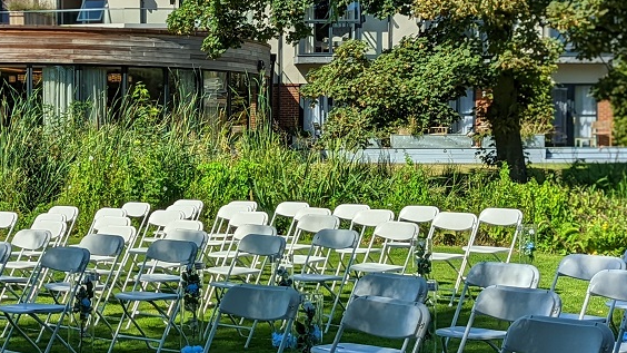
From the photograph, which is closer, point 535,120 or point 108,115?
point 535,120

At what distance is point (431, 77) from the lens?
16.0m

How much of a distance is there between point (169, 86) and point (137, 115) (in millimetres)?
6772

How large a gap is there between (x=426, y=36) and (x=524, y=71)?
5.32 feet

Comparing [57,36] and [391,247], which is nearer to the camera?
[391,247]

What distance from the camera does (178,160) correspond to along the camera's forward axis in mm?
15964

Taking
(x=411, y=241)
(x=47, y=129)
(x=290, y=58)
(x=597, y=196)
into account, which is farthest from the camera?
(x=290, y=58)

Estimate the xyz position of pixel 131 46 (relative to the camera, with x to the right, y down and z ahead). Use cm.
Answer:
(-359, -257, 2412)

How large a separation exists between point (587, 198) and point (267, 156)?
14.9 feet

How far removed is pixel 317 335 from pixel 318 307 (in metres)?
1.95

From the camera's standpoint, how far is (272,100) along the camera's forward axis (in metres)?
31.3

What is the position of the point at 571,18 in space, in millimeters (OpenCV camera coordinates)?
(2843, -1738, 13934)

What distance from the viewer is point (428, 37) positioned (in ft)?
53.9

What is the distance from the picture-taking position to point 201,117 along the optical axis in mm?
19246

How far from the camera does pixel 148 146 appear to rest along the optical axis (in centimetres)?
1627

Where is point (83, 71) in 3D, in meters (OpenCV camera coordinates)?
(-4.55, -2.08, 24.15)

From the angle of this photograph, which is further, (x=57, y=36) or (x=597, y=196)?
(x=57, y=36)

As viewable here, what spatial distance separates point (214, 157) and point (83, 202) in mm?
1910

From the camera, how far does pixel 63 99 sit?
942 inches

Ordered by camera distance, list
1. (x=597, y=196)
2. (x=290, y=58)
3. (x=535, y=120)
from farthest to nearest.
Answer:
1. (x=290, y=58)
2. (x=597, y=196)
3. (x=535, y=120)

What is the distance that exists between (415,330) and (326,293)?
20.2 ft

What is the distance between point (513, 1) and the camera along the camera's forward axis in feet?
49.3

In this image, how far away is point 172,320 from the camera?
8907 millimetres
